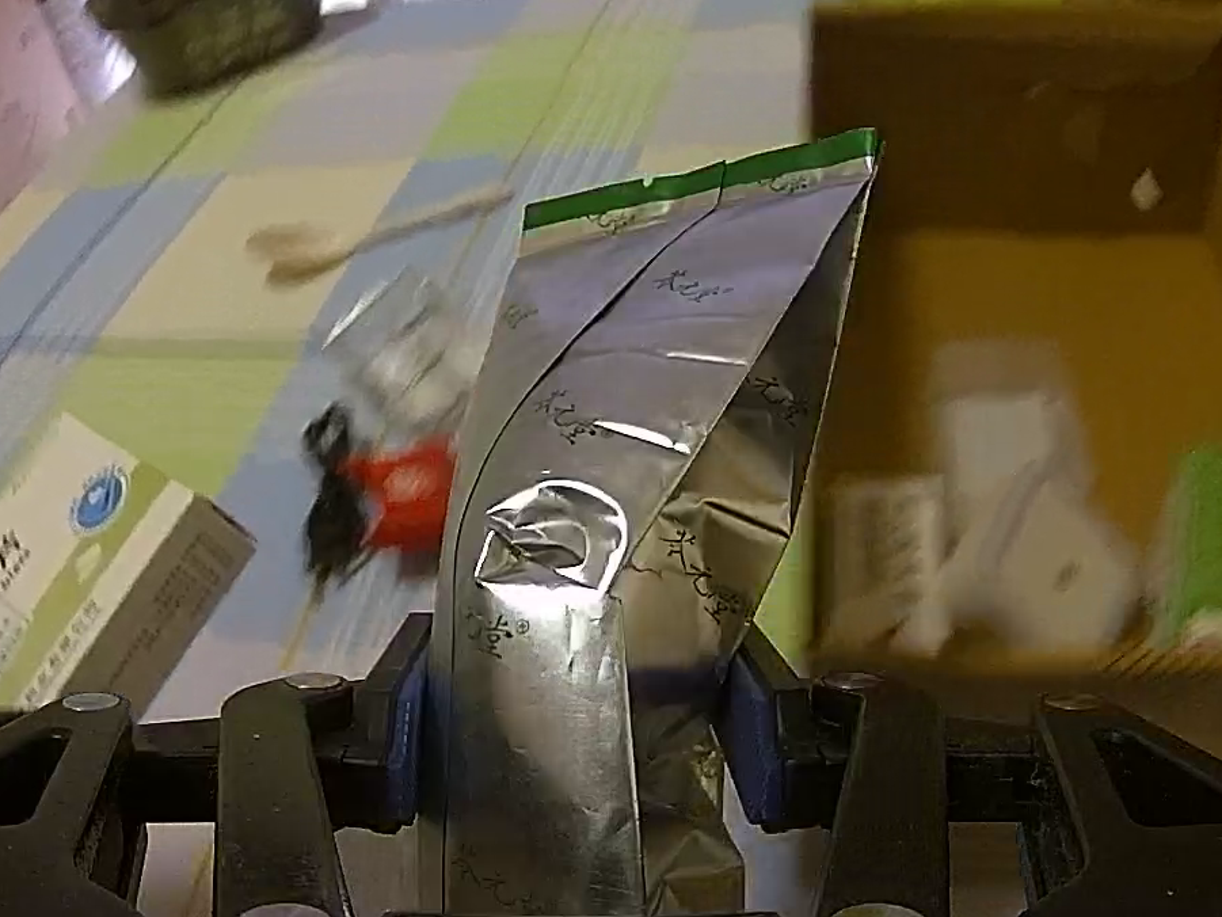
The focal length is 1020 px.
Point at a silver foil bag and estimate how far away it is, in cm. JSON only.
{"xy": [638, 437], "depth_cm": 11.3}
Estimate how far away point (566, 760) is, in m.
0.095
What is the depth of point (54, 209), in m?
0.695
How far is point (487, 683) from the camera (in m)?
0.102
